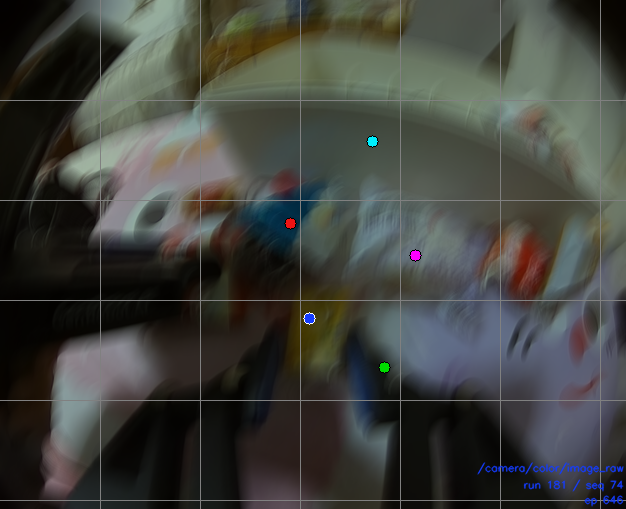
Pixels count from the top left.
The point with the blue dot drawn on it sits 4.6 inches from the camera.
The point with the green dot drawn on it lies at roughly 3.4 inches from the camera.
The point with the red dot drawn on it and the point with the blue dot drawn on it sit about 1.9 inches from each other.
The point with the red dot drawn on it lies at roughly 4.7 inches from the camera.
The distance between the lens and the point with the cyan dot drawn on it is 4.6 inches.
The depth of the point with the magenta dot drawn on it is 4.1 inches.
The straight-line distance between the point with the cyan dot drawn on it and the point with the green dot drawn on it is 4.5 inches.
